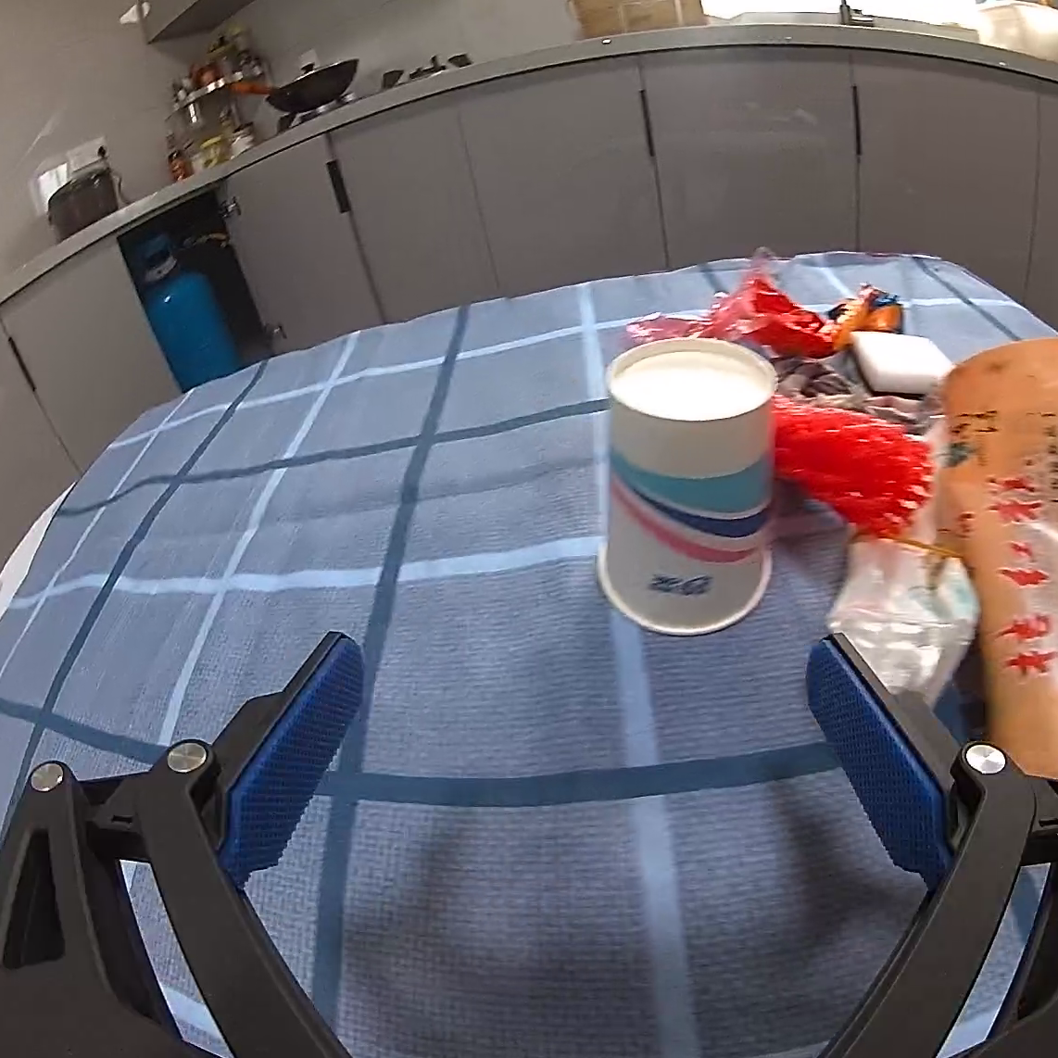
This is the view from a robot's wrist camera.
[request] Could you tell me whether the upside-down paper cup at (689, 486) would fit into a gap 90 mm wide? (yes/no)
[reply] Yes
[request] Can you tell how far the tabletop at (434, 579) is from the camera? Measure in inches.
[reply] 9.6 in
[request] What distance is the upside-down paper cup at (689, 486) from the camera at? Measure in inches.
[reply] 6.6 in
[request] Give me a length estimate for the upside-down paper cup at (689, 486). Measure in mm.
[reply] 105 mm
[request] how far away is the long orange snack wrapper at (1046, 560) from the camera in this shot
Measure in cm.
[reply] 13.6 cm
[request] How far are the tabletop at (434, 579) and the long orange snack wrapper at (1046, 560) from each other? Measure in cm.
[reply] 23.8 cm
